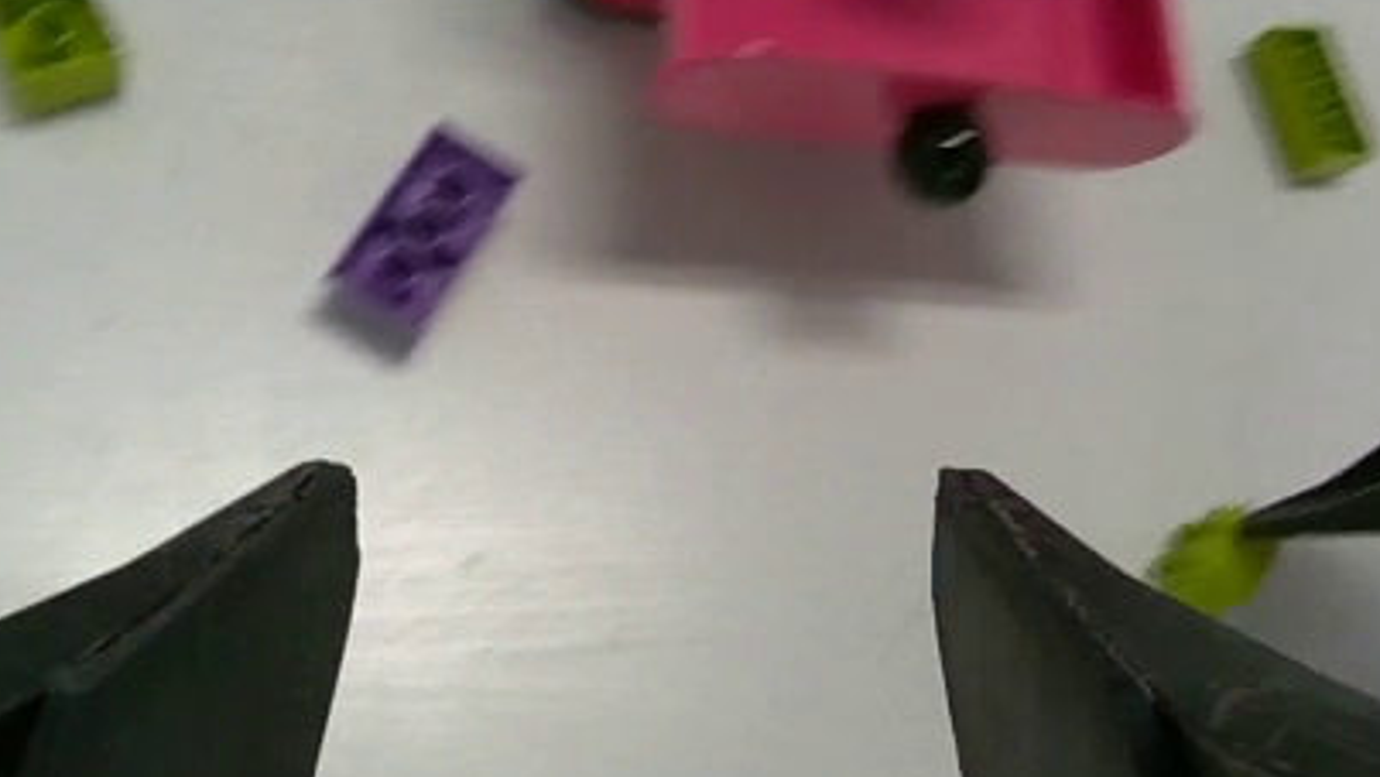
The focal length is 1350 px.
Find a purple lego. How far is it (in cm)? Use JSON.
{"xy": [405, 261], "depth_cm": 39.4}
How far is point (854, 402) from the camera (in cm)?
45.3
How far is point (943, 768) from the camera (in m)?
0.416
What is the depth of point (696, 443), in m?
0.428
